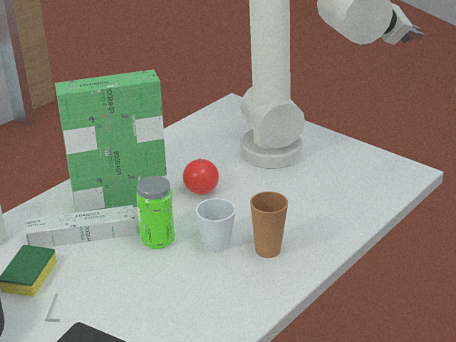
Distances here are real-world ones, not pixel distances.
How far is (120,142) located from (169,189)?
150 millimetres

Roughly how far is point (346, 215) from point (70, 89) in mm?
573

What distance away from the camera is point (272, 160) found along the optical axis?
4.884 feet

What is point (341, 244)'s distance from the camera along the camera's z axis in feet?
4.209

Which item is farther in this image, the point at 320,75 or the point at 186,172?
the point at 320,75

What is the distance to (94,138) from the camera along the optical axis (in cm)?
128.4

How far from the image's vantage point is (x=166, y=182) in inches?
48.66

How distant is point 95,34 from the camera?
15.310 feet

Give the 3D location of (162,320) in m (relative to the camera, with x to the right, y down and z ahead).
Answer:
(-0.106, 0.241, 1.126)

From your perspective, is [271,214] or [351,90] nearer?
[271,214]

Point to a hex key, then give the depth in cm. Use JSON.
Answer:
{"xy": [50, 310], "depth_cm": 114.2}

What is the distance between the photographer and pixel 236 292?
1.179 meters

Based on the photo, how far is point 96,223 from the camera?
1284mm

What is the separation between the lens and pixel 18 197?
10.031ft

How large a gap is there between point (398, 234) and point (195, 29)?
2443 mm

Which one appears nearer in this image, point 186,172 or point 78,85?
point 78,85

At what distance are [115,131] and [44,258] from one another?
10.35 inches

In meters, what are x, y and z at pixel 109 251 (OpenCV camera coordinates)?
(-0.217, 0.147, 1.275)
